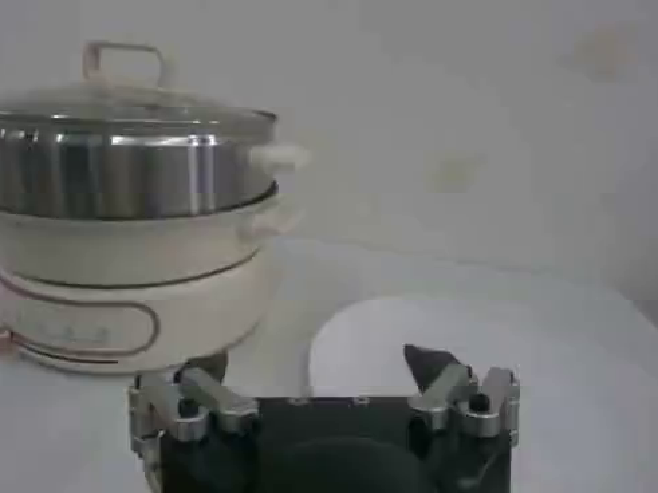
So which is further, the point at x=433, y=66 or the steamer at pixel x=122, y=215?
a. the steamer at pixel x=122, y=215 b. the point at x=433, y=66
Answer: b. the point at x=433, y=66
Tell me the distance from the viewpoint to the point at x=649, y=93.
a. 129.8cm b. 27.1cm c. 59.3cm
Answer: c. 59.3cm
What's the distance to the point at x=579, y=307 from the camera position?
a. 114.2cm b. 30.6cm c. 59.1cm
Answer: c. 59.1cm
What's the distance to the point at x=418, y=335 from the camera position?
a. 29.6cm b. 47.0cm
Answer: b. 47.0cm
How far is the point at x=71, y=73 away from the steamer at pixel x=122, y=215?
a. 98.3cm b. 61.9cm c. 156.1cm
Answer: b. 61.9cm
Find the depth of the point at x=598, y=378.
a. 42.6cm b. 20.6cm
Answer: a. 42.6cm
